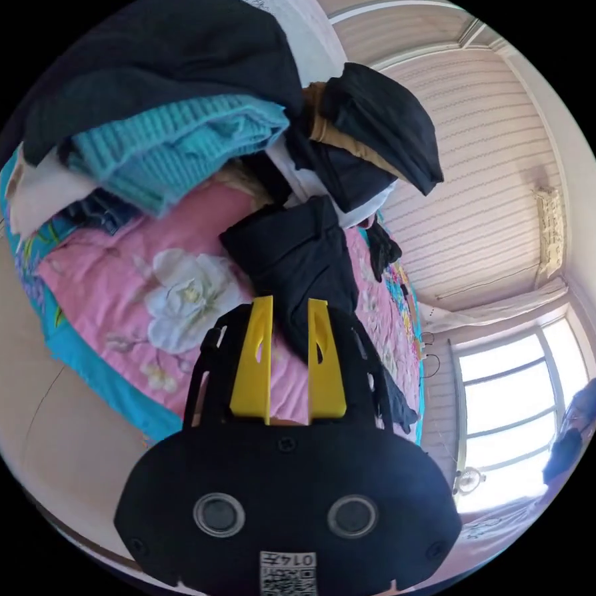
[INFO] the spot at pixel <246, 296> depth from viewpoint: 21 centimetres
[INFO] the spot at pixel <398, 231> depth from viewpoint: 158 centimetres
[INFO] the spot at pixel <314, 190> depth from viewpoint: 25 centimetres
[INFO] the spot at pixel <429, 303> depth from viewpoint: 188 centimetres
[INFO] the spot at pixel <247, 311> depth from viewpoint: 10 centimetres
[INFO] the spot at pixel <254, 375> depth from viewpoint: 7 centimetres
